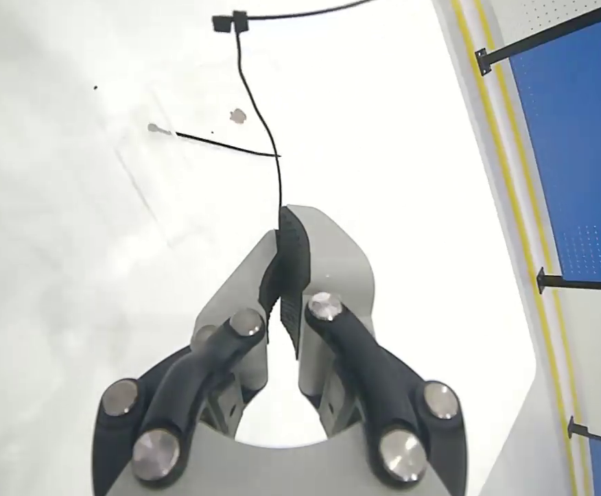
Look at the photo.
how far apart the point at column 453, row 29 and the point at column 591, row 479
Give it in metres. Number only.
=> 3.818
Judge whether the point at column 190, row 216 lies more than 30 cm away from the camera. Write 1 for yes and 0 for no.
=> 0
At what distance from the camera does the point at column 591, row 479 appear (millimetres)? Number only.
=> 2901
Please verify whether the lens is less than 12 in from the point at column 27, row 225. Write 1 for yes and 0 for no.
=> 1
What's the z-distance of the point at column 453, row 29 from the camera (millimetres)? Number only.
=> 1392
